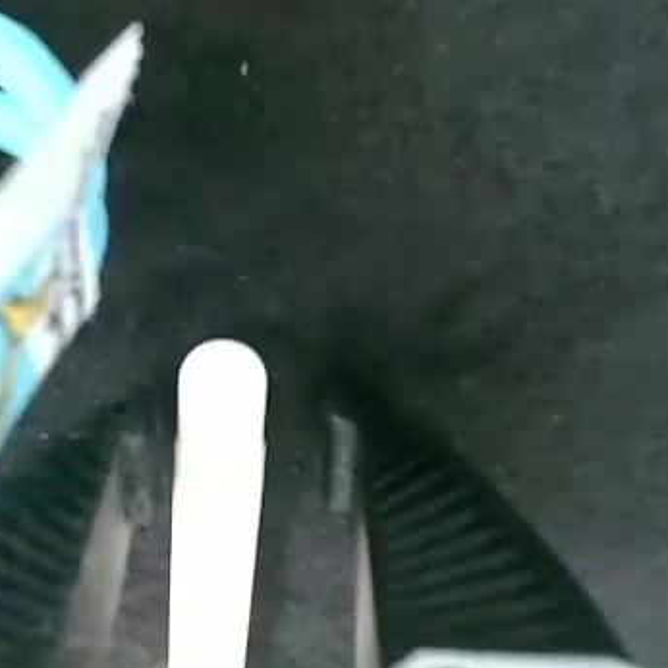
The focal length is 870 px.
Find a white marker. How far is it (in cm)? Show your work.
Pixel: (222, 379)
Opposite edges: (170, 552), (253, 560)
Apparent size = √((253 − 170)² + (560 − 552)²) = 83 px
Actual size ≈ 1.2 cm
Distance from the camera = focal length × actual size ÷ apparent size = 870 × 1.2 ÷ 83 = 12.6 cm
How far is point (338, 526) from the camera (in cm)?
13.0
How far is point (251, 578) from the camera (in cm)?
13.3
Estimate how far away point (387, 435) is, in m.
0.109
